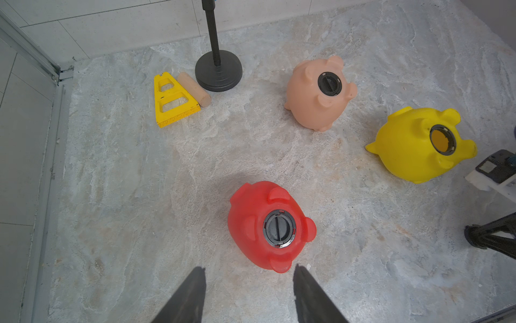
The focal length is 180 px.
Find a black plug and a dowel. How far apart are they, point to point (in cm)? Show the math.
Black plug: pixel (278, 228), depth ≈ 22.7 cm
Dowel: pixel (194, 89), depth ≈ 39.1 cm
Difference in the image plane ≈ 28.0 cm
Depth difference = 39.1 - 22.7 = 16.4 cm
Straight-line distance = √(difference in the image plane² + depth difference²) = √(28.0² + 16.4²) = 32.4 cm
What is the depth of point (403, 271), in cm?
29.0
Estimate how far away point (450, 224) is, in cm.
31.3
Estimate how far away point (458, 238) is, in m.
0.306
